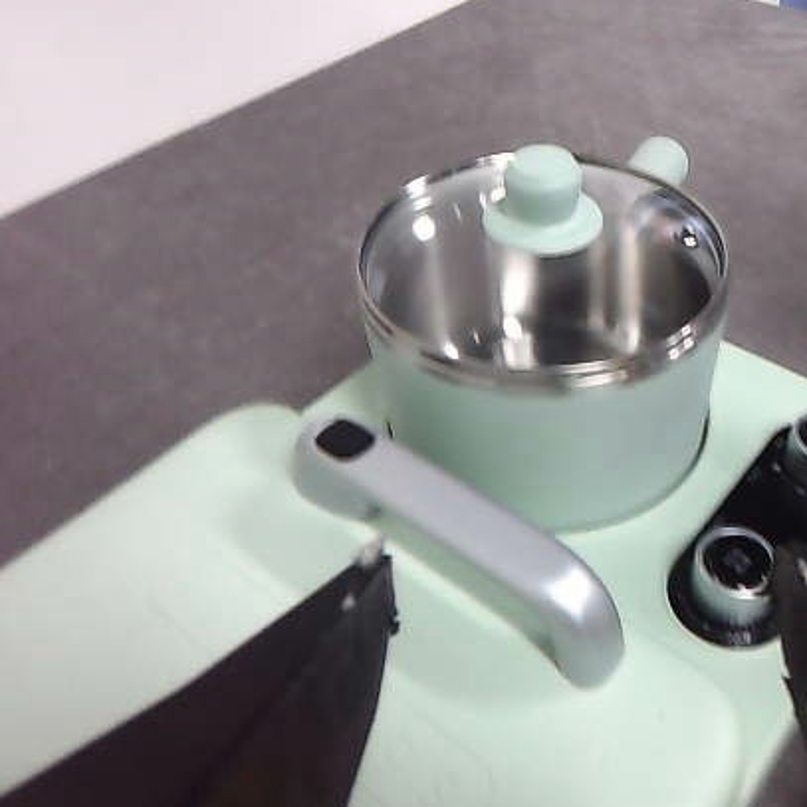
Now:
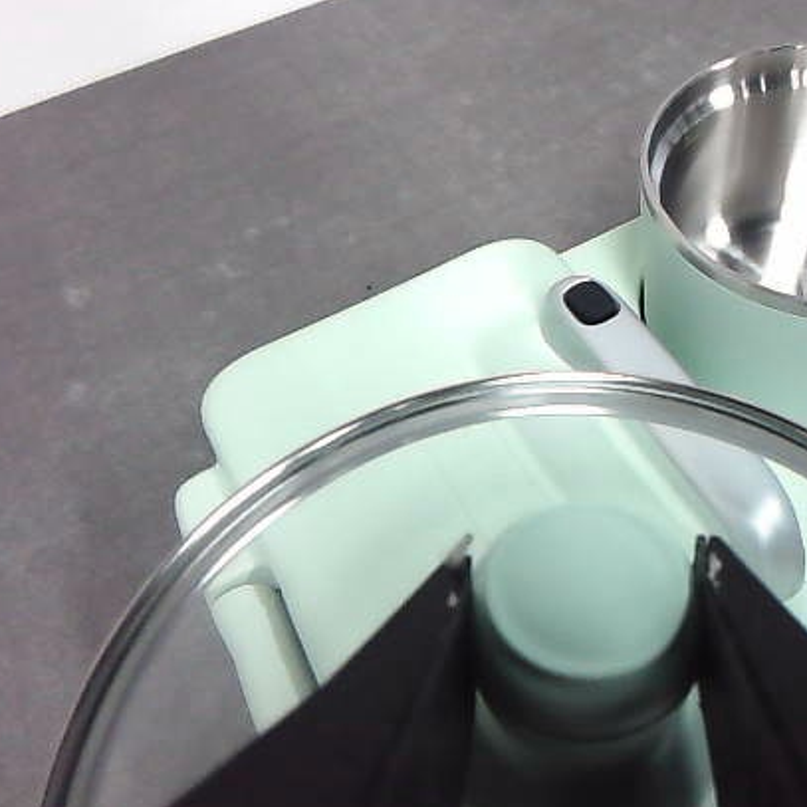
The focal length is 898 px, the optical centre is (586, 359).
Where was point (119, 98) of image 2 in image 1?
out of view
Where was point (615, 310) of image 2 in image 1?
[371, 438]
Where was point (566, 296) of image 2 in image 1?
[317, 440]
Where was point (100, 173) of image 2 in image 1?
out of view
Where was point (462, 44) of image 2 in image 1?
[140, 247]
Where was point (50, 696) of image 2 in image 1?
out of view
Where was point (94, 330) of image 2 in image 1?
out of view
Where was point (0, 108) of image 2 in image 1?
out of view
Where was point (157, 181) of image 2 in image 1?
out of view
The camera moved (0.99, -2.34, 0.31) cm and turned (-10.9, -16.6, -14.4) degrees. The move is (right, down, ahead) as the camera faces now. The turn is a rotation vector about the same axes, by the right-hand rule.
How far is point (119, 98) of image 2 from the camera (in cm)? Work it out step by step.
Match in image 1: out of view, so can't triangulate
Depth ≈ 62.0 cm
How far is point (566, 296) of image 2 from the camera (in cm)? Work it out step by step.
Match in image 1: (317, 440)
Lens distortion: small
Without the rotation = (317, 440) rotated by (10.9, 16.6, 14.4) degrees = (592, 234)
Shift in y = 234 - 296 = -62 px
Pixels from centre = 234 - 359 = -125 px
Depth = (focal length * move down - pixels from centre * move ahead) / shift = (898 * (-2.34) - (-125) * 0.31) / (-62) = (-2101.32 - (-38.75)) / (-62) = -2062.57 / (-62) = 33.3 cm
